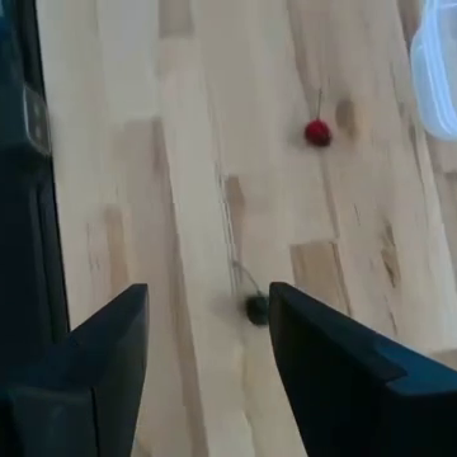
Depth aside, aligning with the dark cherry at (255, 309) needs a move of 5.3 centimeters right and 11.4 centimeters down.
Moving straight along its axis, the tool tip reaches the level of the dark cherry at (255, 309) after 18.5 centimeters.
